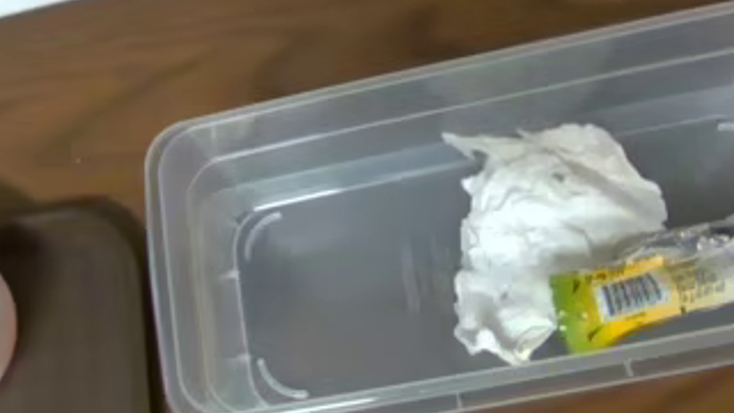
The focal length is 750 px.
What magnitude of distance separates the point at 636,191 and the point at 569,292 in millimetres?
69

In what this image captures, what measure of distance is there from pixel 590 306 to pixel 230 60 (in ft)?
0.825

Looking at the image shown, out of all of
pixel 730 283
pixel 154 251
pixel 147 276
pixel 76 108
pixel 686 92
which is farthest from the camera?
pixel 76 108

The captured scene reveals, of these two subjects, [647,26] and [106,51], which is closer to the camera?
[647,26]

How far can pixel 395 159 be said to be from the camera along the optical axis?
392 millimetres

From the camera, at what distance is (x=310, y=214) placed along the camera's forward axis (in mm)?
409

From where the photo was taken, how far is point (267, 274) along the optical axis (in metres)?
0.401

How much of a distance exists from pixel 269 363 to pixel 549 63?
0.661ft

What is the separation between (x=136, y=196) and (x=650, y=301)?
27.9 cm

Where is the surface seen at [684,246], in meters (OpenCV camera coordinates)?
(0.149, 0.019, 0.359)

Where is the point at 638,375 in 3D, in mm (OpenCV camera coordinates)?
(132, 82, 367)

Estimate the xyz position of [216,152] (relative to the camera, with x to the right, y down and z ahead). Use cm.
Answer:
(-6.9, -2.5, 34.0)

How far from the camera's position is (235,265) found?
0.404 metres

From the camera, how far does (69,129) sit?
44.5 centimetres

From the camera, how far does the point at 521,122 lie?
0.376m

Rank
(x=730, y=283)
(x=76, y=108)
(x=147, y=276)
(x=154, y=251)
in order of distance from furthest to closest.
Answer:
1. (x=76, y=108)
2. (x=147, y=276)
3. (x=730, y=283)
4. (x=154, y=251)

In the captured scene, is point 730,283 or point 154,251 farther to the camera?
point 730,283

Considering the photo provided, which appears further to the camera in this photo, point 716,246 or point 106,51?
point 106,51

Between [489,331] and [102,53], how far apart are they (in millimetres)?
290

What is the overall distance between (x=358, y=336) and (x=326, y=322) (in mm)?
19

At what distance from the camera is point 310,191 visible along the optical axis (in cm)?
40.7

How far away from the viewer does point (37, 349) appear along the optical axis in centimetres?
39.8

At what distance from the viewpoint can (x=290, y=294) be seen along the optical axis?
1.299 ft
